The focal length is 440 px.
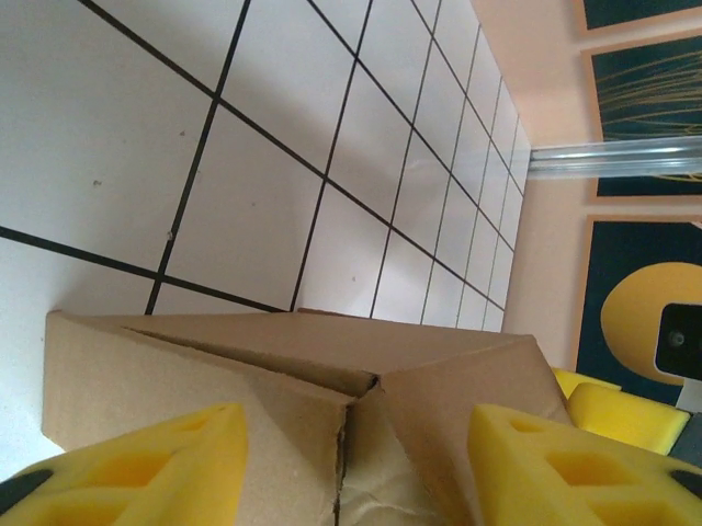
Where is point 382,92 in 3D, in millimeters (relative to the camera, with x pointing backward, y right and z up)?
(-363, 28, 145)

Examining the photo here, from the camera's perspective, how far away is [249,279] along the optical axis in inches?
10.30

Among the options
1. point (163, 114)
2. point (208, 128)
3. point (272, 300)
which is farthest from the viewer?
point (272, 300)

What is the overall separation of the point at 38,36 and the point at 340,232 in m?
0.211

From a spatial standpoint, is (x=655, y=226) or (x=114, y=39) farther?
(x=655, y=226)

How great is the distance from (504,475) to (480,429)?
0.012 metres

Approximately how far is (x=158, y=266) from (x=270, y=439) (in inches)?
5.53

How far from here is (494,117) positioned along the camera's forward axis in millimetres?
589

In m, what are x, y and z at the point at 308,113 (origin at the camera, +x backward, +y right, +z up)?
(-0.292, -0.027, 0.103)

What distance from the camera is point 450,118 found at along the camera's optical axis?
47.4 centimetres

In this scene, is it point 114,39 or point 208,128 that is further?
point 208,128

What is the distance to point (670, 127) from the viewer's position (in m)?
0.627

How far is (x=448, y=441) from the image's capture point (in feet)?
0.327

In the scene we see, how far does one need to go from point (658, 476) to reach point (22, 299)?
20.3 centimetres

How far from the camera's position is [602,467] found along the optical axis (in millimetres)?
69

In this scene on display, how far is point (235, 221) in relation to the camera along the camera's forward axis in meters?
0.250

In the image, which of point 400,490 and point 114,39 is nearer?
point 400,490

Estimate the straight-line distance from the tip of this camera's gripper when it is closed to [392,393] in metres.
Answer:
0.010

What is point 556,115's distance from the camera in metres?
0.661

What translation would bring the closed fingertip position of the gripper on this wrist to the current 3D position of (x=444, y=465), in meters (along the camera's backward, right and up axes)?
(0.000, 0.019, -0.009)

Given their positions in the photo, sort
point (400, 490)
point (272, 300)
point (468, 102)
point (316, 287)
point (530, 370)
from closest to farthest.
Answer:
point (400, 490) < point (530, 370) < point (272, 300) < point (316, 287) < point (468, 102)

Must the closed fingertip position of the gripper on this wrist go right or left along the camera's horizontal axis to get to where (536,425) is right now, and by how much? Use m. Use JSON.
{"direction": "right", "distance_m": 0.033}

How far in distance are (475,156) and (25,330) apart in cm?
49.9

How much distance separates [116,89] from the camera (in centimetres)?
19.0

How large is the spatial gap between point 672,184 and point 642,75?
0.214 m

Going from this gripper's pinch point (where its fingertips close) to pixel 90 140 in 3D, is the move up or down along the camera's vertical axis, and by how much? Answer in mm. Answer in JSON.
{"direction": "up", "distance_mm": 87}

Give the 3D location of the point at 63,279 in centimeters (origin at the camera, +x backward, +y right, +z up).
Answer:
(-17.9, -11.9, -0.6)
